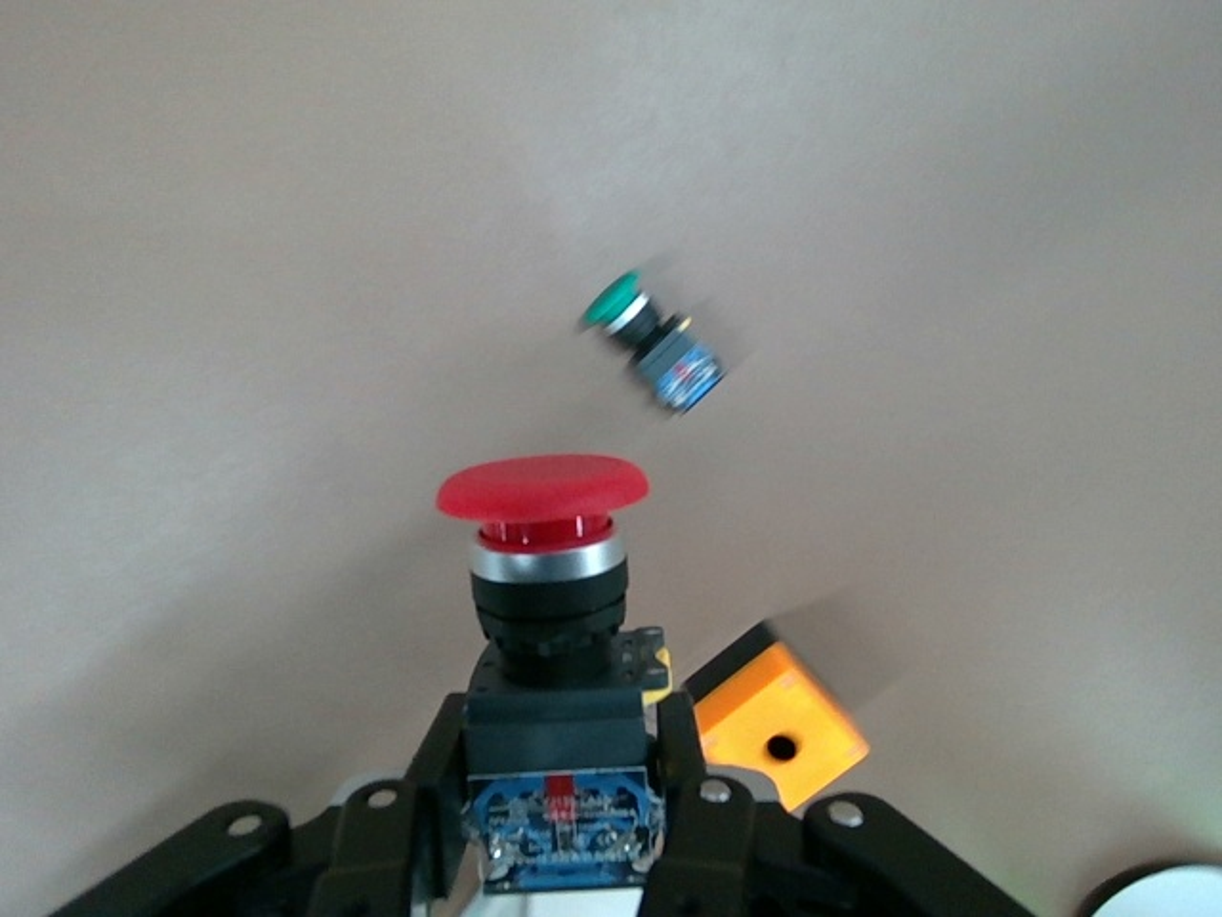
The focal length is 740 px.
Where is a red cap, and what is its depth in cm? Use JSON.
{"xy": [537, 501], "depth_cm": 13.1}
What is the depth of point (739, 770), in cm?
16.6
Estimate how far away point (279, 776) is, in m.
0.50
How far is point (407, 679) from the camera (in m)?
0.48
